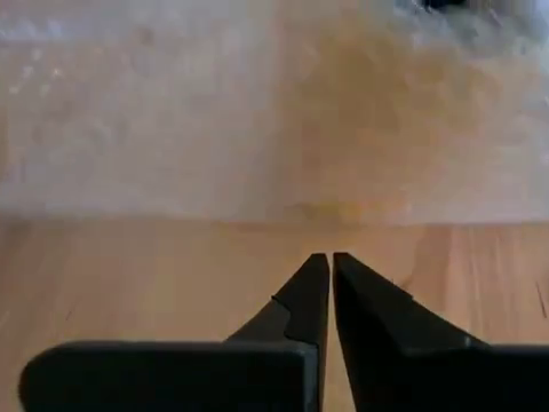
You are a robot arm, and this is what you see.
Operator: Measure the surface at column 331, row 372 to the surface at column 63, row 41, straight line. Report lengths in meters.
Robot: 0.230
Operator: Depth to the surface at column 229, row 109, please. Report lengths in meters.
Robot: 0.206
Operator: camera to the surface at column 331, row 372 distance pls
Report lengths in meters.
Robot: 0.143
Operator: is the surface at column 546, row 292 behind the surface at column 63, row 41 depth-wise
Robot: No
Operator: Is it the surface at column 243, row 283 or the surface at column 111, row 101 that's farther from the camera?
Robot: surface at column 111, row 101
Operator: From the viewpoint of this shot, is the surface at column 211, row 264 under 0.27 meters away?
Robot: Yes
